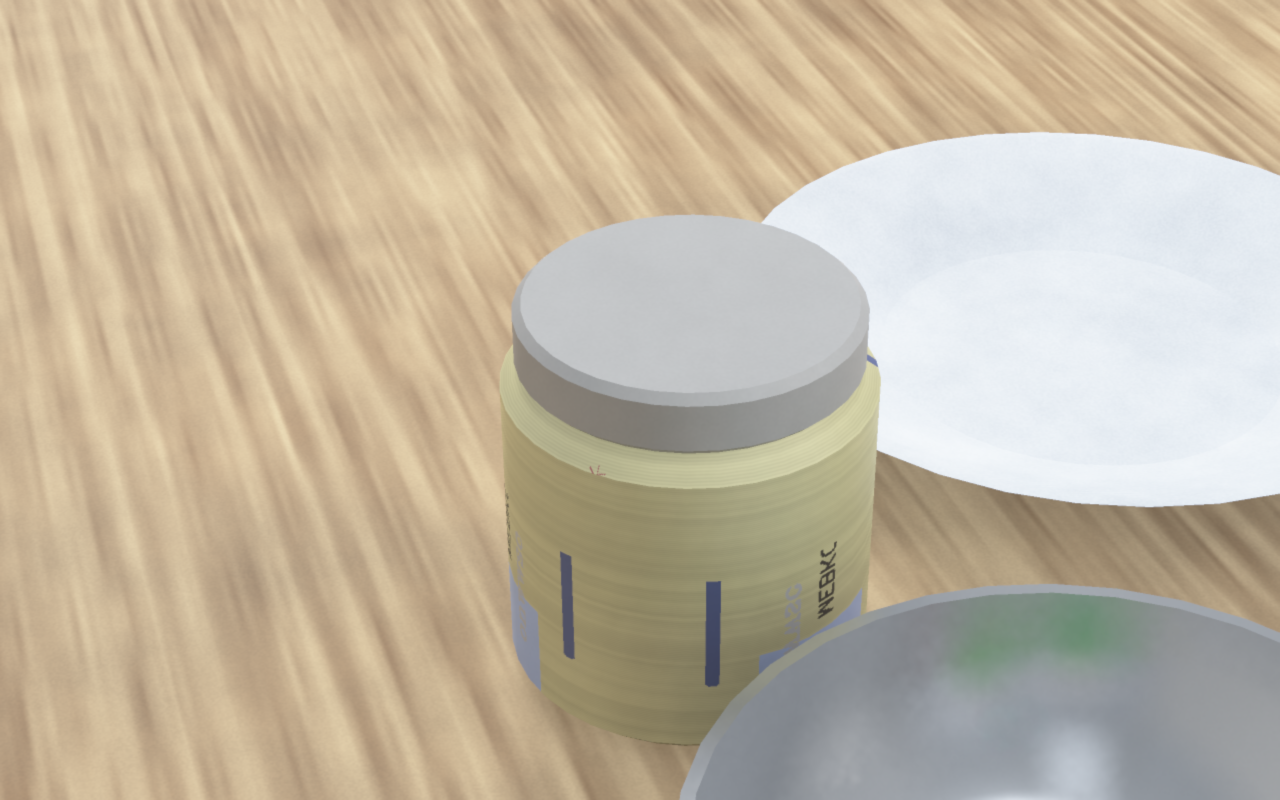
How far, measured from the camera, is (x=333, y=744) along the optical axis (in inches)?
19.62

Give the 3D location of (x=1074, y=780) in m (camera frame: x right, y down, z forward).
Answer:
(0.093, 0.081, 0.469)

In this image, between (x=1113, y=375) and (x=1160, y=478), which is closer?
(x=1160, y=478)

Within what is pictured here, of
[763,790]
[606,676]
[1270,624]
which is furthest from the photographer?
[1270,624]

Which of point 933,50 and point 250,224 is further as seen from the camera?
point 933,50

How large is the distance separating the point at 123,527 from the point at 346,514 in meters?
0.057

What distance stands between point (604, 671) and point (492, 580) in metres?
0.072

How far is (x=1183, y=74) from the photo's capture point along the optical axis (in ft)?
2.562

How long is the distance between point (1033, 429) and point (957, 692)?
138 mm

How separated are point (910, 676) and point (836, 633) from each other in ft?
0.070

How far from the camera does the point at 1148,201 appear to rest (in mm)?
678

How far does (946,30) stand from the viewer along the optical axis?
813mm

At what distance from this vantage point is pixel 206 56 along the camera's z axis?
2.624ft

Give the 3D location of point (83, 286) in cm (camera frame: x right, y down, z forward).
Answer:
(-16.9, -3.4, 66.6)

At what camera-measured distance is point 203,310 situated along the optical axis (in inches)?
25.75

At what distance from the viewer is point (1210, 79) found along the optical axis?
2.550 ft

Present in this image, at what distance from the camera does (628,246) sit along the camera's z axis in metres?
0.491
